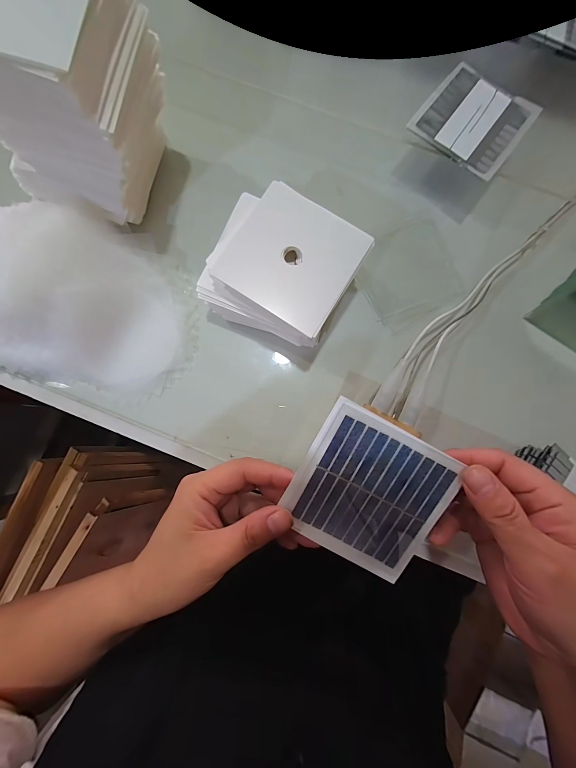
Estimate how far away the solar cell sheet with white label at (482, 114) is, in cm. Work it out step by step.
Edge pixels: (433, 91), (515, 146)
Real size: about 9.2 cm
Size in pixels = sqrt((515 - 433)^2 + (146 - 91)^2) = 99 px
Focal length: about 300 px
Distance = focal length * real size / size in pixels = 300 * 9.2 / 99 = 27.9 cm
